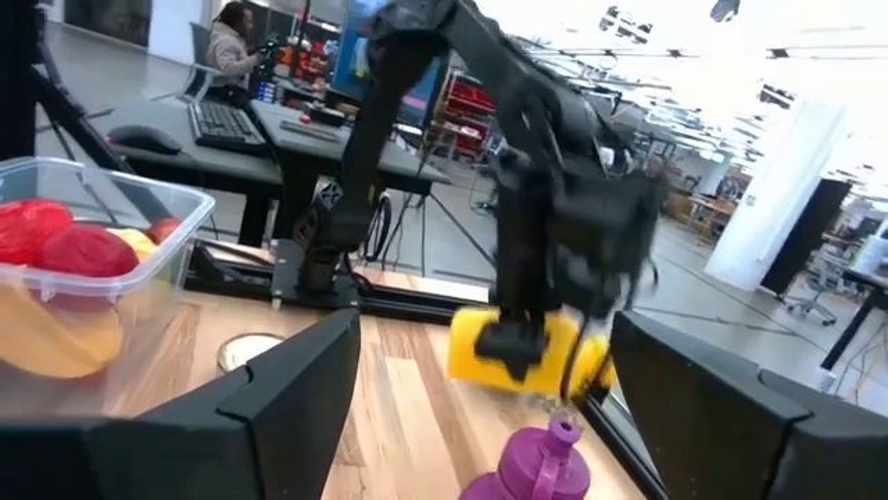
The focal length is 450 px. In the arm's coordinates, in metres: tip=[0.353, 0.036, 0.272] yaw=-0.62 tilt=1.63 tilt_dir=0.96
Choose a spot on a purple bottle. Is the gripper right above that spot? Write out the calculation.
Purple bottle: pixel (541, 472)
Going straight down, the gripper lands: below the image
Error right in the image: about 0.073 m
Error up in the image: about 0.088 m
Image right, in the arm's axes = (cos(yaw), sin(yaw)) = (cos(-0.62), sin(-0.62)) = (0.814, -0.581)
Image up, in the arm's axes = (-sin(yaw), cos(yaw)) = (0.581, 0.814)
Move = error right * image right + error up * image up = 0.073 * (0.814, -0.581) + 0.088 * (0.581, 0.814) = (0.111, 0.029) m
New position = tip + move = (0.353, 0.036) + (0.111, 0.029) = (0.464, 0.065) m
Length of the move = sqrt(0.111^2 + 0.029^2) = 0.115 m
Lined up (within 0.02 m)? 0.115 >= 0.02, so no
